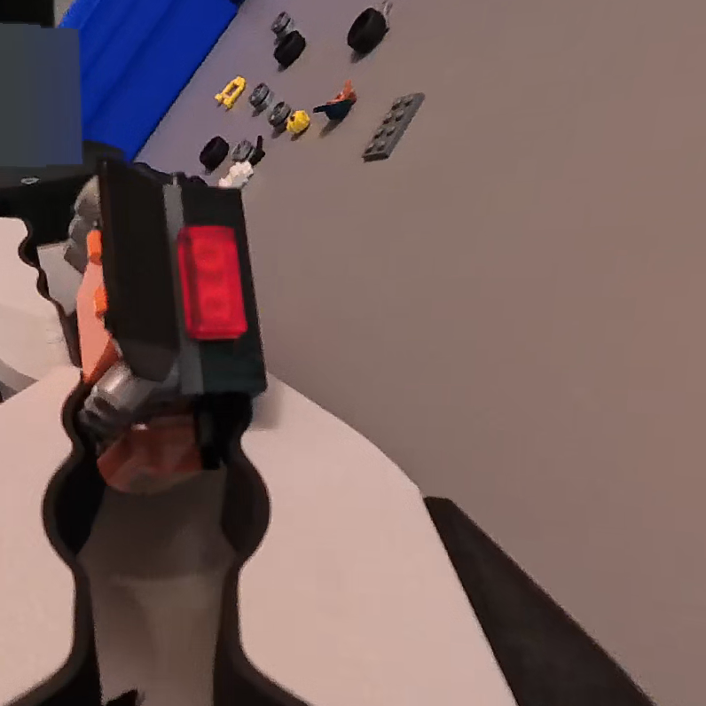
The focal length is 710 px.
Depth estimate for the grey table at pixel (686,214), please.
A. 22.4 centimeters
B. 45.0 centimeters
A
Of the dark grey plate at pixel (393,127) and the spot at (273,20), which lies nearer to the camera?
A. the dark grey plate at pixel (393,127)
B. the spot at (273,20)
A
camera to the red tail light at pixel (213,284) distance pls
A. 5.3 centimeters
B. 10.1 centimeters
B
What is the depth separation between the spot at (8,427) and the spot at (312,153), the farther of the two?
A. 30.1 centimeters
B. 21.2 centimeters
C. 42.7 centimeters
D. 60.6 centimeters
A
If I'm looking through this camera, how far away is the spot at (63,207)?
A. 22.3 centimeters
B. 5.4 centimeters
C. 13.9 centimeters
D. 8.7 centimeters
A
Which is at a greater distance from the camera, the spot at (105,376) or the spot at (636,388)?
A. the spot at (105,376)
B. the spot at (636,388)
B
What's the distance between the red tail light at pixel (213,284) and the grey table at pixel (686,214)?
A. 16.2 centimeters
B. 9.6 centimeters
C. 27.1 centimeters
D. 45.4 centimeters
A
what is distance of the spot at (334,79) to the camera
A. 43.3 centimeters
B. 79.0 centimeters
A
